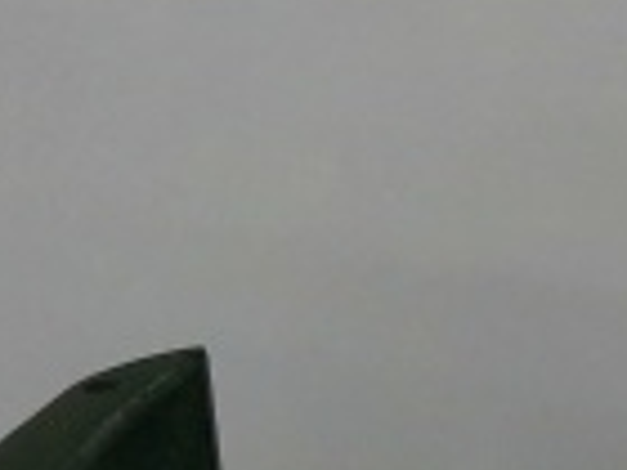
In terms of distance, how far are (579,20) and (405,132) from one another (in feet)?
0.23

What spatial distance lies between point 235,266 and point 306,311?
0.064 ft

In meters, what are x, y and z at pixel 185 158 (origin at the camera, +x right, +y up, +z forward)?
(-0.027, 0.017, 0.237)

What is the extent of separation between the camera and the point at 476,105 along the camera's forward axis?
247 mm

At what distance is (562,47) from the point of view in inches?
10.37

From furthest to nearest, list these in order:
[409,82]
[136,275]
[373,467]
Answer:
1. [409,82]
2. [136,275]
3. [373,467]

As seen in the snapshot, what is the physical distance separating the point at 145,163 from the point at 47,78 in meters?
0.04

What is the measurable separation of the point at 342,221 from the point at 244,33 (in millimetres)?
74

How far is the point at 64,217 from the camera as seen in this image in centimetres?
22.5

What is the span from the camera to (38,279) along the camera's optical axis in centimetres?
21.3

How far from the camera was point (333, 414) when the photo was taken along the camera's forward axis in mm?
184

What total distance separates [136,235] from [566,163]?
0.321 feet

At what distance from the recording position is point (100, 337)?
0.20 m

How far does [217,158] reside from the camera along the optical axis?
0.774 ft

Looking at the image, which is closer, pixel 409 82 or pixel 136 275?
pixel 136 275

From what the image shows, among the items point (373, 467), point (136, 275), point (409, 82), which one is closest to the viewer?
point (373, 467)

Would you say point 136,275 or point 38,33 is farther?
point 38,33

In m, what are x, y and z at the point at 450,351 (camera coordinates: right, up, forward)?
(0.027, -0.023, 0.193)

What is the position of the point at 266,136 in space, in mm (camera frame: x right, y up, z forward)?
(-10, 23, 241)

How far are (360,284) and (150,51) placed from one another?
0.310 ft

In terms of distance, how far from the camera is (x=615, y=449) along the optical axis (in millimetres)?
173

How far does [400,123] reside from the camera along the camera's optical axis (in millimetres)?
243
